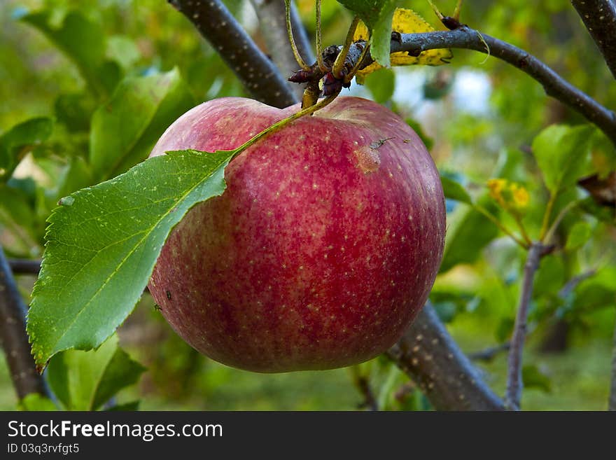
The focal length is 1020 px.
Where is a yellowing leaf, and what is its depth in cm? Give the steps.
Pixel: (403, 57)
Opposite edges: (353, 40), (450, 50)
Size in pixels = sqrt((450 - 353)^2 + (50 - 40)^2) = 98 px
Actual size: about 2.9 cm
Distance from the camera = focal length * actual size / size in pixels = 1020 * 2.9 / 98 = 30.2 cm
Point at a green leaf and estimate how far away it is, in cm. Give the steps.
Pixel: (113, 246)
Opposite edges: (33, 353), (193, 152)
Size in pixels = sqrt((193 - 33)^2 + (353 - 152)^2) = 257 px
Actual size: about 6.3 cm
Distance from the camera = focal length * actual size / size in pixels = 1020 * 6.3 / 257 = 25.0 cm
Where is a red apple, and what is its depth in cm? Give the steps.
Pixel: (302, 236)
Opposite edges: (183, 337), (420, 141)
Size in pixels = sqrt((420 - 183)^2 + (337 - 141)^2) = 308 px
Actual size: about 8.1 cm
Distance from the camera = focal length * actual size / size in pixels = 1020 * 8.1 / 308 = 26.8 cm
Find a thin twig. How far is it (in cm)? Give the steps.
Pixel: (521, 330)
Opposite edges: (509, 408), (534, 243)
Size in pixels = sqrt((534 - 509)^2 + (408 - 243)^2) = 167 px
Actual size: about 7.1 cm
Distance from the camera = focal length * actual size / size in pixels = 1020 * 7.1 / 167 = 43.4 cm
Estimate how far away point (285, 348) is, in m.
0.274
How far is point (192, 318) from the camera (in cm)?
28.0
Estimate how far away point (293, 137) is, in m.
0.268
